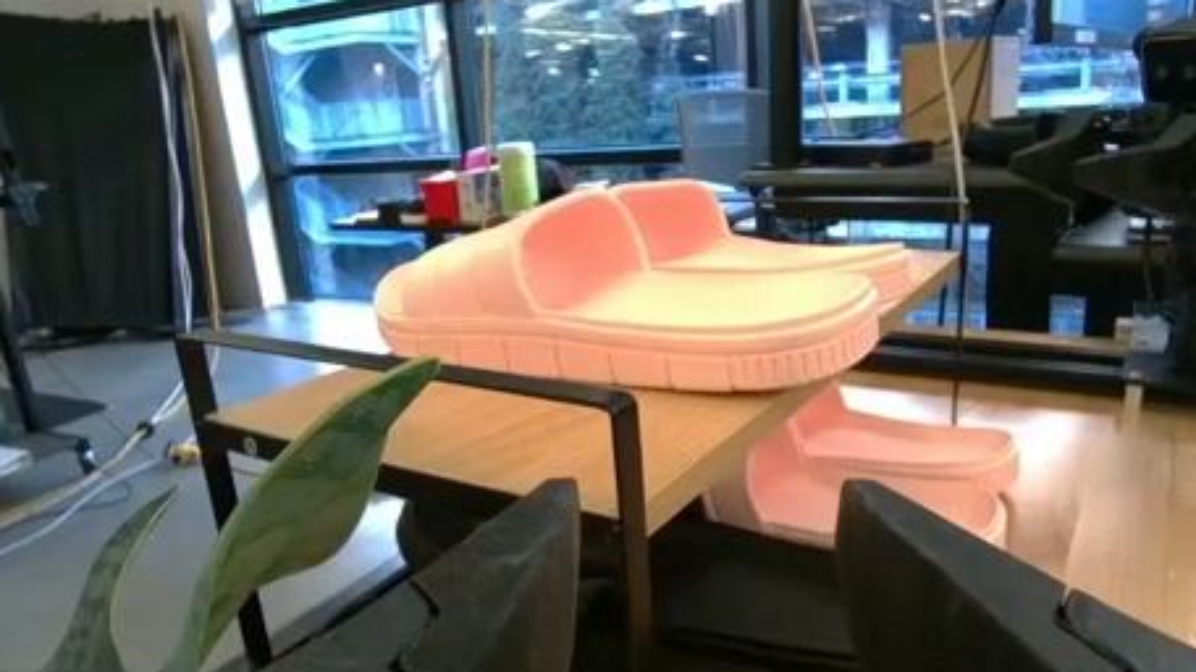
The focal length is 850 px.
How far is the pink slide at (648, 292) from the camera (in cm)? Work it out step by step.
Physical span ≈ 20.5 cm
Edge pixels: (403, 265), (877, 318)
Span in the image = sqrt((877 - 403)^2 + (318 - 265)^2) = 477 px
Depth = focal length * physical span / span in the image = 850 * 20.5 / 477 = 36.5 cm
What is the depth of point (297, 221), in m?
4.576
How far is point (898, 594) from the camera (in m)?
0.086
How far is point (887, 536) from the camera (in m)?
0.089
